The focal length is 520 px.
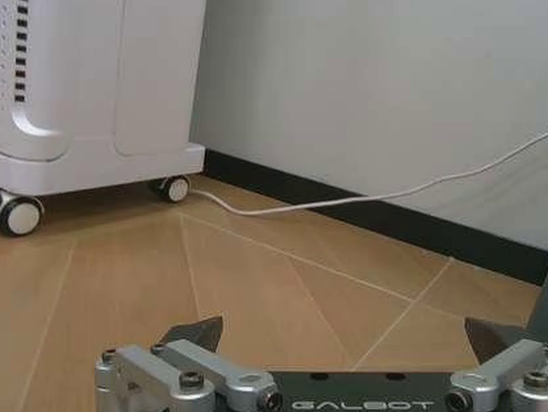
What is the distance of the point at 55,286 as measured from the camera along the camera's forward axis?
54.8 centimetres

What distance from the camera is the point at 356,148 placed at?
91.2 centimetres

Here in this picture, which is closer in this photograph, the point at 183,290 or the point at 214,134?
the point at 183,290

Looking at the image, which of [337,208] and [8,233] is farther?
[337,208]

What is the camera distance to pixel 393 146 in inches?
34.44

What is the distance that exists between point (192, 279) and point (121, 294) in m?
0.089

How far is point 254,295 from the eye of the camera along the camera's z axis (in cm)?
60.1

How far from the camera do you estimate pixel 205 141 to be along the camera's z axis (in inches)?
42.93

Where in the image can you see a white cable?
(431, 183)

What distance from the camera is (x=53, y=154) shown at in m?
0.633

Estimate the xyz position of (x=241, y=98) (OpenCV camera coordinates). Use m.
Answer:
(-0.063, -0.213, 1.028)

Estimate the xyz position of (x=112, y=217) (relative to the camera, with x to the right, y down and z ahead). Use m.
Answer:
(-0.232, 0.017, 0.768)

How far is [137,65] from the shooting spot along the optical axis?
70.1 cm

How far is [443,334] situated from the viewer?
57.5 centimetres

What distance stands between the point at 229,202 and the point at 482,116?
18.08 inches

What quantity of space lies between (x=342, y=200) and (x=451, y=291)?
250 mm

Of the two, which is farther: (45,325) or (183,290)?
(183,290)

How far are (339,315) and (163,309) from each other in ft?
0.638
